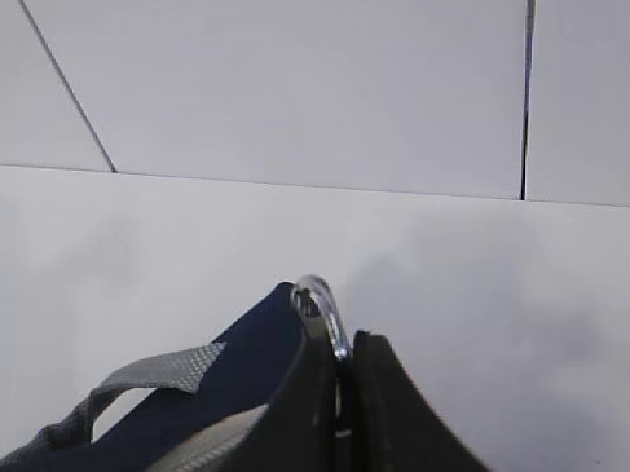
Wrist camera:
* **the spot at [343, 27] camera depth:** 44cm
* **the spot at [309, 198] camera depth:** 57cm
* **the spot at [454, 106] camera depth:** 45cm
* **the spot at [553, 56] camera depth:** 40cm
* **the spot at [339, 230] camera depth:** 53cm
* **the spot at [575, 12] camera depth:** 38cm
